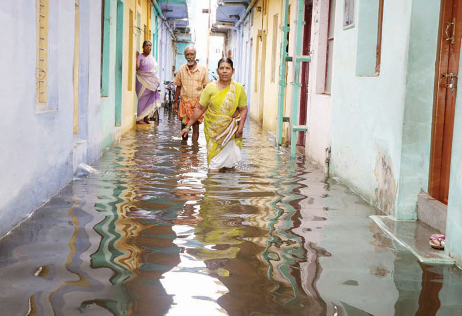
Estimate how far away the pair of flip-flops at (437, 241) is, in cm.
411.7
